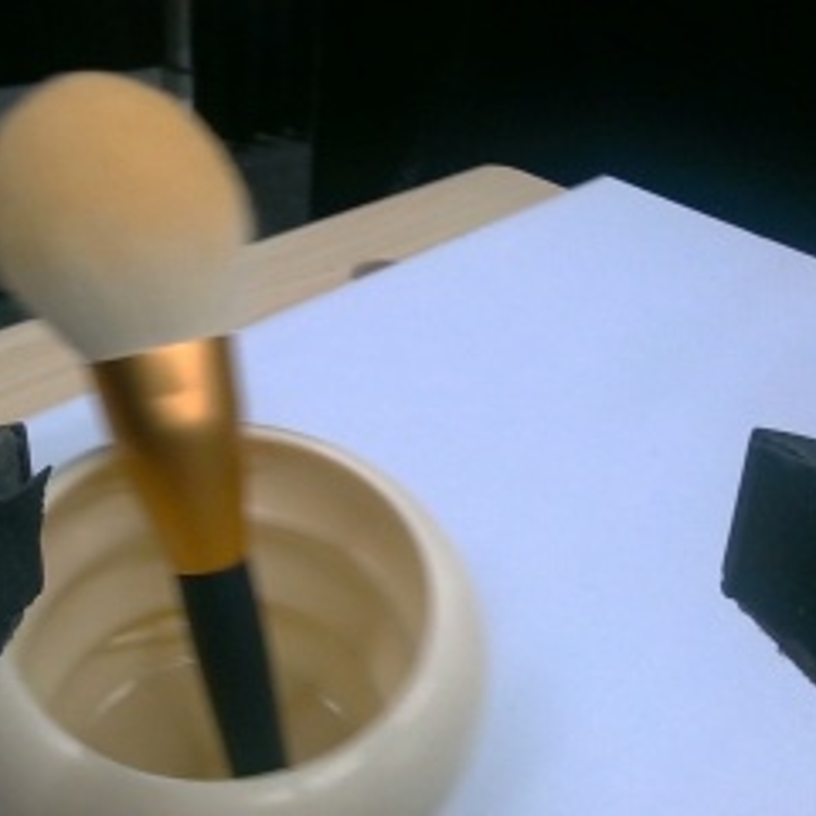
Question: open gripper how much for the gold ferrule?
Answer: 2 cm

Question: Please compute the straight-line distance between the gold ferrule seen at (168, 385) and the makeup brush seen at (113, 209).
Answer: 3 cm

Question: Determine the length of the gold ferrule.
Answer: 5 cm

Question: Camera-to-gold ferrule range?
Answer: 14 cm

